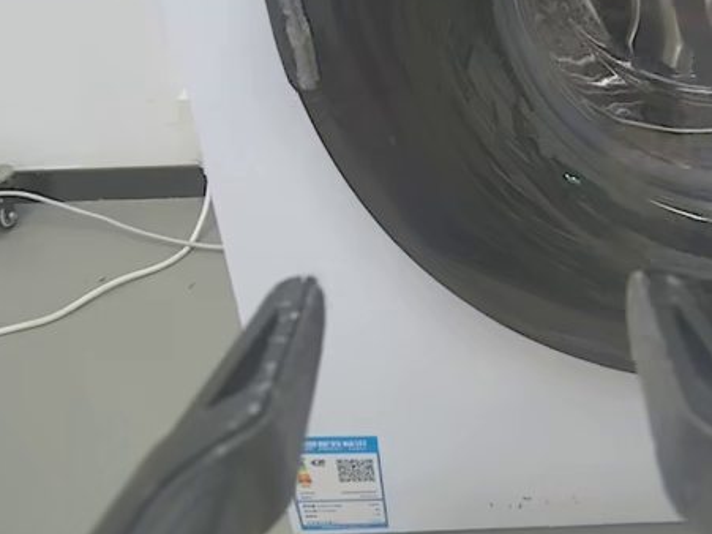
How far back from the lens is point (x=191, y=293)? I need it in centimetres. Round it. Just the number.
100
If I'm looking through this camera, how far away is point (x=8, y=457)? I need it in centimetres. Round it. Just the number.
81
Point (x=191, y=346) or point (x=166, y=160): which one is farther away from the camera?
point (x=166, y=160)
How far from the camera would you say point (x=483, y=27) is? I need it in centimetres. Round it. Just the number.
37
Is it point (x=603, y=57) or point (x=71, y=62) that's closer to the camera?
point (x=603, y=57)
